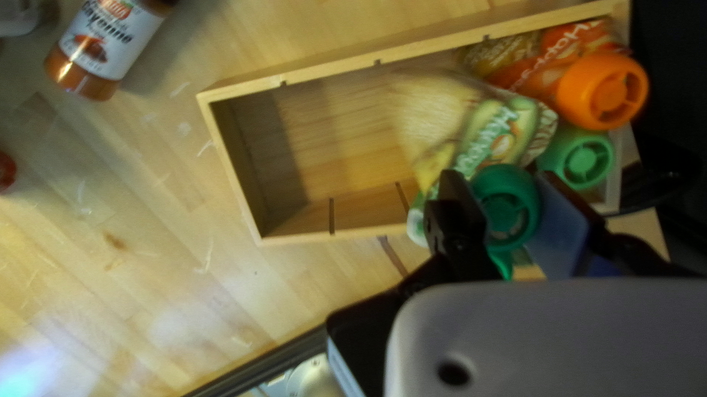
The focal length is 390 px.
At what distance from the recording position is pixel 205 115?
0.270m

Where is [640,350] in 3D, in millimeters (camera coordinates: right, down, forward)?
(53, 29, 69)

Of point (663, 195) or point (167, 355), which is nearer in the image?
point (663, 195)

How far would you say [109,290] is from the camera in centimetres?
39.4

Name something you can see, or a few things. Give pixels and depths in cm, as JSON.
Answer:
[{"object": "lt-green cap", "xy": [582, 158], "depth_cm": 20.0}, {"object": "orange-capped pouch", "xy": [602, 90], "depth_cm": 17.5}, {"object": "dk-green-capped pouch", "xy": [505, 206], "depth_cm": 14.7}]

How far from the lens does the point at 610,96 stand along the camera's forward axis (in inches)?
6.92

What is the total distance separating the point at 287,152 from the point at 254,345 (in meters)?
0.237

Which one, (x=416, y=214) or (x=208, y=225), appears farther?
(x=208, y=225)

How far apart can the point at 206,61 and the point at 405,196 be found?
193 mm

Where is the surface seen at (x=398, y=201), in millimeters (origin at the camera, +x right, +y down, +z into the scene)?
(43, 8, 312)

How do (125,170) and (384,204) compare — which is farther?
(125,170)

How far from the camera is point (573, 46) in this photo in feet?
0.658

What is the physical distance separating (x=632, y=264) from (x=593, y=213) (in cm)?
2.5

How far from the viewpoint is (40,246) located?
36.9 centimetres

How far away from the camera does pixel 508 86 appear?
224 mm

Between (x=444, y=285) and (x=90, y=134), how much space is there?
34.0 cm

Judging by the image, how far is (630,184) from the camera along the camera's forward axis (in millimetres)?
344

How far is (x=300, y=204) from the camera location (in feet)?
1.150
